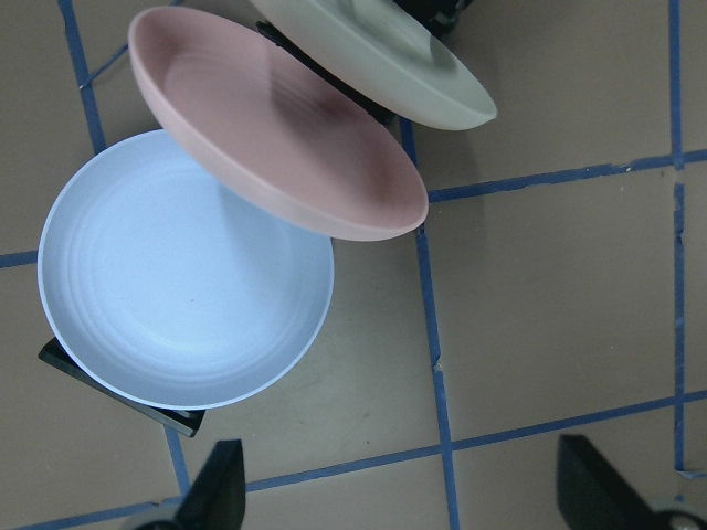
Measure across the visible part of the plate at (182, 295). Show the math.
Physical size: about 19.6 cm
Opposite edges: (53, 205), (294, 362)
Apparent size = sqrt((294 - 53)^2 + (362 - 205)^2) = 288 px
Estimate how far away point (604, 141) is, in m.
0.448
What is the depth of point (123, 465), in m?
0.454
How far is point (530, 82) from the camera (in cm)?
42.9
